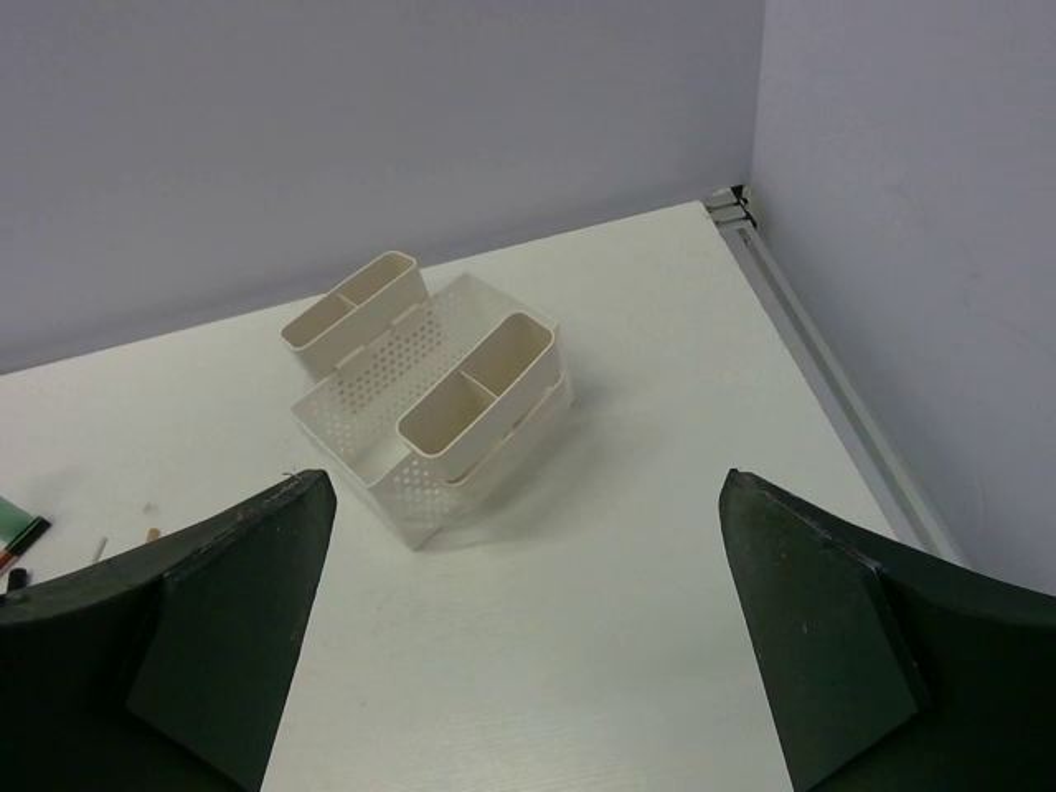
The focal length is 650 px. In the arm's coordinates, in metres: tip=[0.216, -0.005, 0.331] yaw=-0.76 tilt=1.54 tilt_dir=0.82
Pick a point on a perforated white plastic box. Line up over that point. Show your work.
Perforated white plastic box: pixel (434, 405)
Spot straight below the gripper: (627, 759)
Error right in the image ≈ -0.107 m
Error up in the image ≈ 0.202 m
Image right, in the arm's axes = (cos(yaw), sin(yaw)) = (cos(-0.76), sin(-0.76)) = (0.725, -0.689)
Image up, in the arm's axes = (-sin(yaw), cos(yaw)) = (0.689, 0.725)
Move = error right · image right + error up · image up = -0.107 · (0.725, -0.689) + 0.202 · (0.689, 0.725) = (0.062, 0.220) m
Goal = tip + move = (0.216, -0.005) + (0.062, 0.220) = (0.278, 0.215) m
Length of the move = √(0.062² + 0.220²) = 0.229 m
Lined up before moving (within 0.02 m)? 0.229 ≥ 0.02, so no
